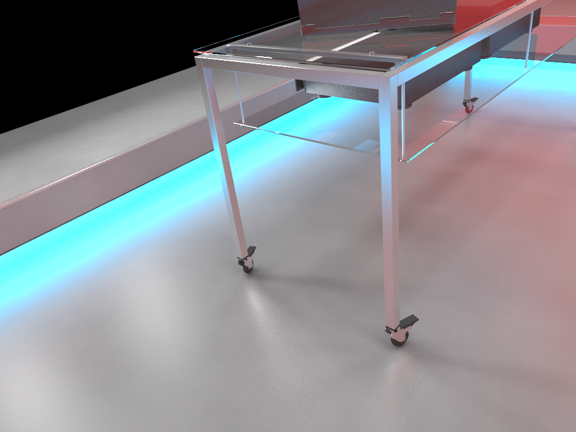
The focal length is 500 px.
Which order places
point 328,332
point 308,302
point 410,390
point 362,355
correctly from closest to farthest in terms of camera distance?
1. point 410,390
2. point 362,355
3. point 328,332
4. point 308,302

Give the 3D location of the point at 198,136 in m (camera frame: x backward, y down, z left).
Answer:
(-2.14, -0.34, 0.38)

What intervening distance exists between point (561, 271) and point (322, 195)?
34.0 inches

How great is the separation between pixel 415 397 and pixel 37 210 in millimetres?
1357

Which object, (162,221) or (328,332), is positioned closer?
(328,332)

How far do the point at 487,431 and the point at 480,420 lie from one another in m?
0.03

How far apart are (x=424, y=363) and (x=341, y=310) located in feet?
0.90

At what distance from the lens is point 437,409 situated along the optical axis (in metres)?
1.07

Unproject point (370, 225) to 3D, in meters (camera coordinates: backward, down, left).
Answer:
(-1.71, 0.03, -0.28)

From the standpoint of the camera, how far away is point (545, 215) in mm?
1637

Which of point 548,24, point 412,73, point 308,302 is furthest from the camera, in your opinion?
point 548,24

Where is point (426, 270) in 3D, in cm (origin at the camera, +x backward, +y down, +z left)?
(-147, 16, -41)

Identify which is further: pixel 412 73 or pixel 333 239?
pixel 333 239

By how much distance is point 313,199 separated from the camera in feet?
6.30

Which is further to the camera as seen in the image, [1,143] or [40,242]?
[1,143]

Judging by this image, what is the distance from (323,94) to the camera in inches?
55.4

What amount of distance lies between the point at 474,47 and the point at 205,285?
1.07 meters

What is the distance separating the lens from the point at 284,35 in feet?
4.03

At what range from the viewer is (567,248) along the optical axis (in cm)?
147

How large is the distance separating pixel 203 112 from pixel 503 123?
1383 mm

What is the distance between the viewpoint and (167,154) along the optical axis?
6.71ft

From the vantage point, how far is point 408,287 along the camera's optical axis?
1.42 meters

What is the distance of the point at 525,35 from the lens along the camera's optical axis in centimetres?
176
